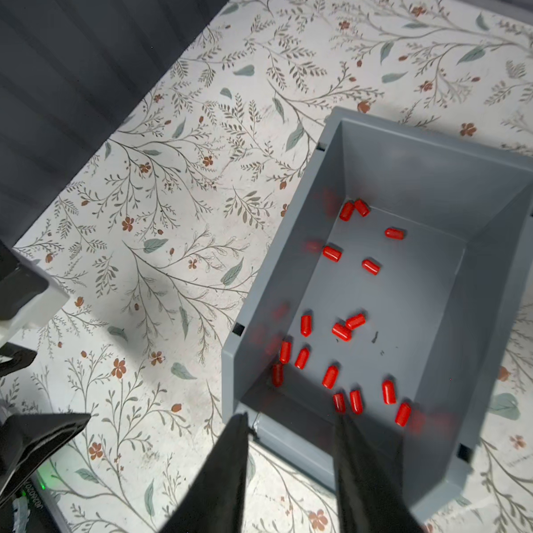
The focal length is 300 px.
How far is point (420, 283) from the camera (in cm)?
29.2
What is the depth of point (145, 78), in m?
0.475
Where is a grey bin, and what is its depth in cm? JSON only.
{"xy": [467, 195], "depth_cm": 23.6}
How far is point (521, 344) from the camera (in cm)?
26.4
